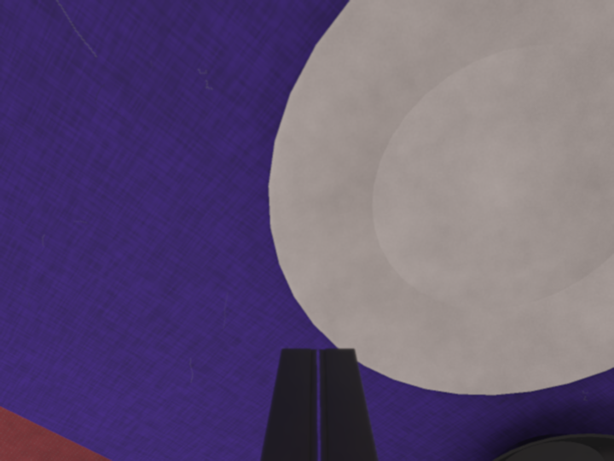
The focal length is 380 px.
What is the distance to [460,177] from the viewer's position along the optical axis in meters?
0.195

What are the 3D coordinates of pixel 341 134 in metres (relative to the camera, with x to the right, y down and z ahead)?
(0.016, -0.045, 0.179)

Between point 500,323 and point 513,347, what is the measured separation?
0.017m

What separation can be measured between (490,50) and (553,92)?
1.45 inches

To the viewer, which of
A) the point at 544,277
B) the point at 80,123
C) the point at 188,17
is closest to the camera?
the point at 188,17

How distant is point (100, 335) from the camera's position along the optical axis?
253 millimetres

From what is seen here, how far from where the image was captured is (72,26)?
0.174 m

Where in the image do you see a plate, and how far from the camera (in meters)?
(455, 190), 0.198 meters

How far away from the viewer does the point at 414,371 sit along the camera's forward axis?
0.233 m

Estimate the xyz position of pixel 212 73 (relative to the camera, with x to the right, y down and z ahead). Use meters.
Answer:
(-0.045, -0.075, 0.181)

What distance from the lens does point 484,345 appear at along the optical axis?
233mm

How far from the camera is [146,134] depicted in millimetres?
194

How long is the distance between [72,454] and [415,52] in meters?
2.219

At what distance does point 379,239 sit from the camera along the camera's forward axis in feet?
0.694

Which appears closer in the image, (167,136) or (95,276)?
(167,136)

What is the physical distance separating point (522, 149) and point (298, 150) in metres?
0.111

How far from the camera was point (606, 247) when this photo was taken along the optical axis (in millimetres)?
209

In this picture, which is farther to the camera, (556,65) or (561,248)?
(561,248)
